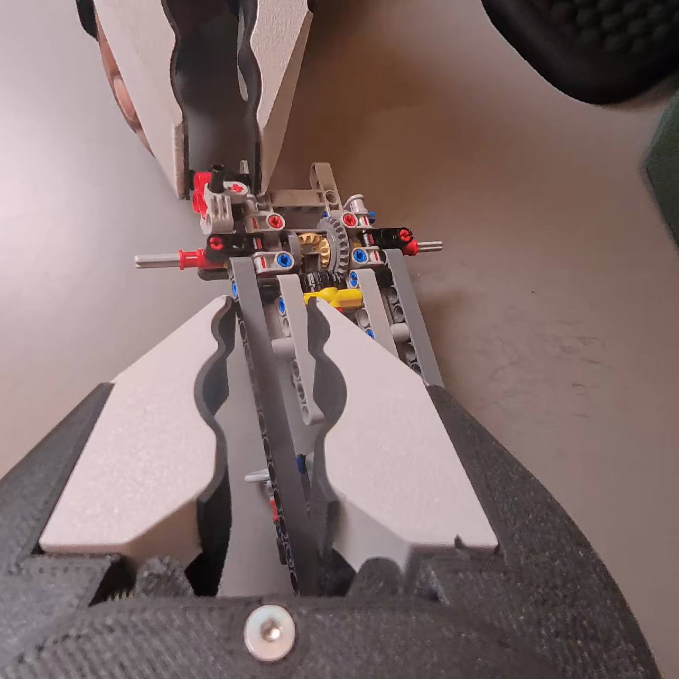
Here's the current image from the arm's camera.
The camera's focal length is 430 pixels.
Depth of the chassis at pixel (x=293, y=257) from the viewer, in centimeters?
15.7
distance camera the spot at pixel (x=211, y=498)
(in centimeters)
6.8
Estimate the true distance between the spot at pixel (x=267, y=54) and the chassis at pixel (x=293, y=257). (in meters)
0.071
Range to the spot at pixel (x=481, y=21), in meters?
0.286
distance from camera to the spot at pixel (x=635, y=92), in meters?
0.297
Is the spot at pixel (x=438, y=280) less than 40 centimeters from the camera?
yes
